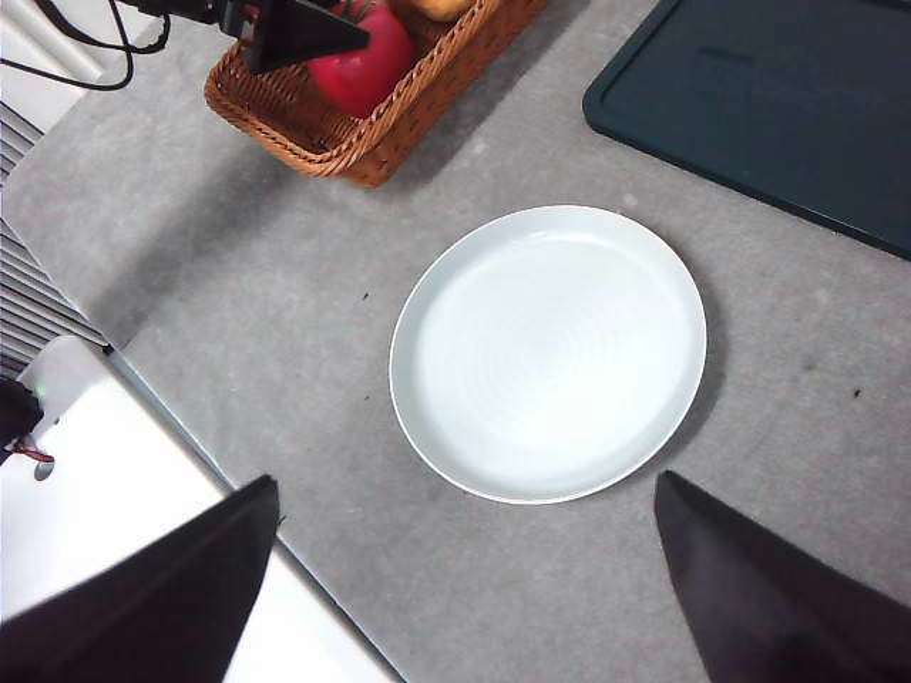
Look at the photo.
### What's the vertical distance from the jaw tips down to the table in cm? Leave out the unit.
23.0

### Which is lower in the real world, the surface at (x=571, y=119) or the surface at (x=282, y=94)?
surface at (x=571, y=119)

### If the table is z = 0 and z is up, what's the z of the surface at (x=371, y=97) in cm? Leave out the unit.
3.8

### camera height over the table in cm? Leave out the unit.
34.6

